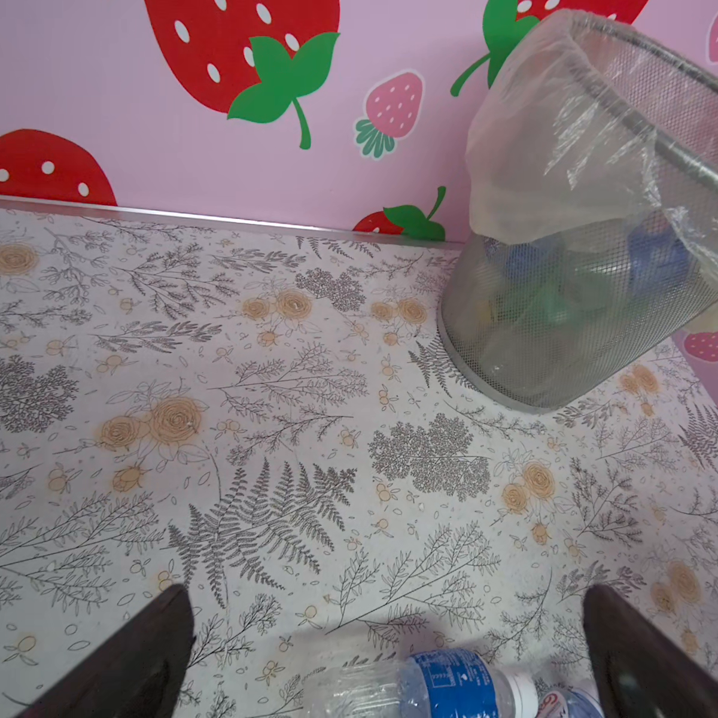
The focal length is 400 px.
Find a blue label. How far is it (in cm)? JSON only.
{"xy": [462, 691], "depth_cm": 25.8}
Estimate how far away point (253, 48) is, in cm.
38.4
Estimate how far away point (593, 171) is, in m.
0.26
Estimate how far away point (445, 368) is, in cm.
46.7
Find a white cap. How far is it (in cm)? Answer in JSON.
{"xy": [517, 681], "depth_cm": 28.6}
